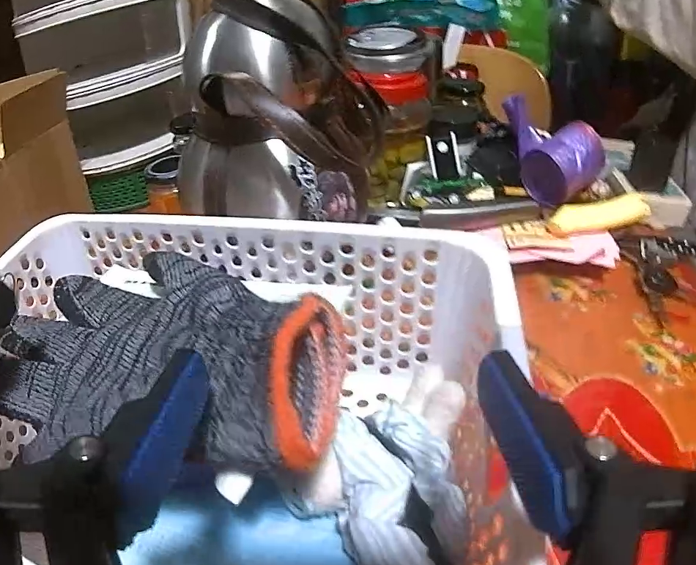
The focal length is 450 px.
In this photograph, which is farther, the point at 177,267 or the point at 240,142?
the point at 240,142

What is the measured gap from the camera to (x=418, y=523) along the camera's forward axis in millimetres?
158

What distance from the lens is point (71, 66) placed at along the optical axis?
0.391m

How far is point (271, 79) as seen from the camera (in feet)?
0.883

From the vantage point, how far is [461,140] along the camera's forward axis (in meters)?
0.455

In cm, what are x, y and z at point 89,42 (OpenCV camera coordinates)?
(-28.6, -25.6, 38.2)

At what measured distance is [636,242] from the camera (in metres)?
0.407

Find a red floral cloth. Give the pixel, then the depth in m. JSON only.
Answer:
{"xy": [641, 364], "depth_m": 0.299}

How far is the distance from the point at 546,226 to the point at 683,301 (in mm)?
164

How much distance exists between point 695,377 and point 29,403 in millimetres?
438

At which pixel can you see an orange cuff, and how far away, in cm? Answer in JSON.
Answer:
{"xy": [304, 378], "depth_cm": 13.1}

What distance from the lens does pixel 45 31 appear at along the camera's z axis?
0.358m

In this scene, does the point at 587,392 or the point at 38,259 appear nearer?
the point at 38,259

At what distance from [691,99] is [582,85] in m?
0.324

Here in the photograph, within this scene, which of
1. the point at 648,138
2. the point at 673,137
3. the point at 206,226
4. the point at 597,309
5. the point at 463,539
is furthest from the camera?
the point at 673,137

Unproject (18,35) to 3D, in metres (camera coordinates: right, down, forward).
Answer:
(-0.396, -0.282, 0.367)

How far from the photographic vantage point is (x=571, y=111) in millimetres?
841

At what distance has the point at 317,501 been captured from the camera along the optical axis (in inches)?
6.98

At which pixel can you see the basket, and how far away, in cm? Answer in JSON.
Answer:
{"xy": [275, 232], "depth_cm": 25.1}

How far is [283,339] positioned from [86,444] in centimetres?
6.7
